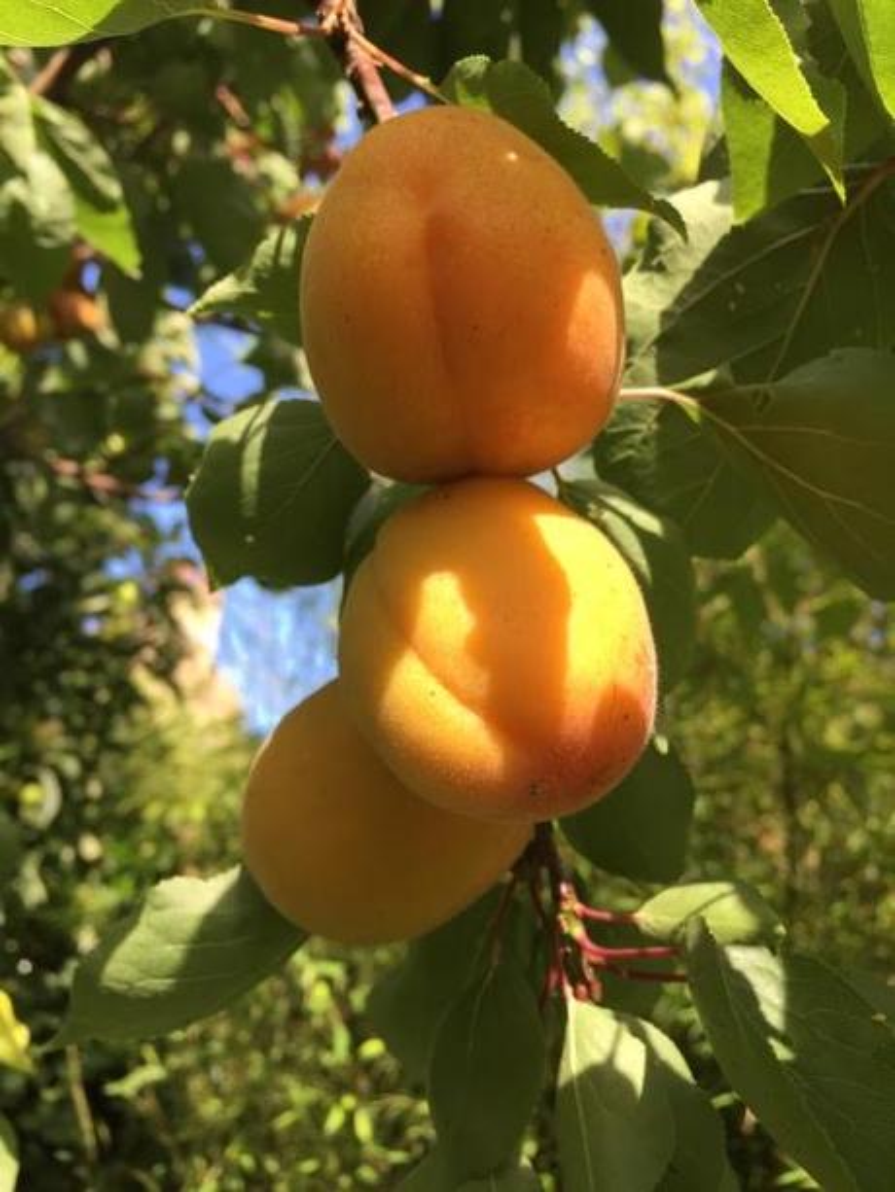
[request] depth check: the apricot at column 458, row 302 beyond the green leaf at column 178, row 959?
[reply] No
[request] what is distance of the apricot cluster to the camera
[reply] About 0.292 metres
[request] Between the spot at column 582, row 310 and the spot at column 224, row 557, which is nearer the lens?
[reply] The spot at column 582, row 310
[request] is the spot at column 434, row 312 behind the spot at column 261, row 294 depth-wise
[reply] No
